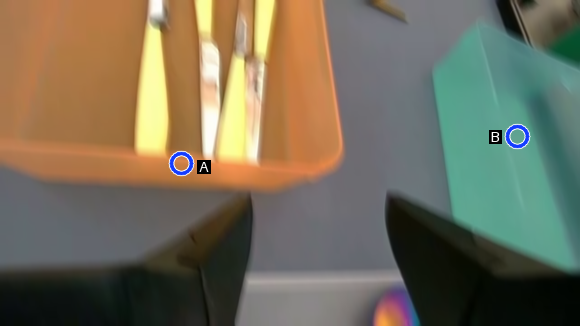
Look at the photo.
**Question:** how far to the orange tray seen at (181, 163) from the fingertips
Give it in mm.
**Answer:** 75 mm

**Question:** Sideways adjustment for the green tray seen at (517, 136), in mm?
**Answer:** 273 mm to the right

